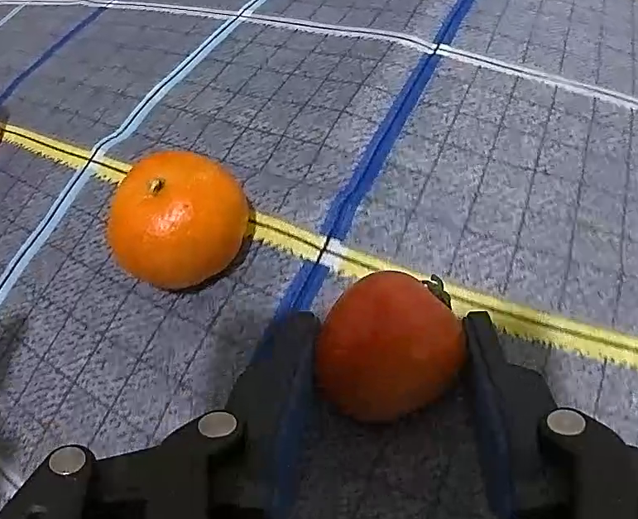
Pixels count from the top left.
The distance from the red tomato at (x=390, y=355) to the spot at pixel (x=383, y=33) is 6 in.
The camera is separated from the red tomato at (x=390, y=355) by 4 in.
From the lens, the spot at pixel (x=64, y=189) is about 7 in away.
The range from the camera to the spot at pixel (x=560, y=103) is 7 in.
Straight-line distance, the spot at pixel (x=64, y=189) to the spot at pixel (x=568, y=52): 8 in.
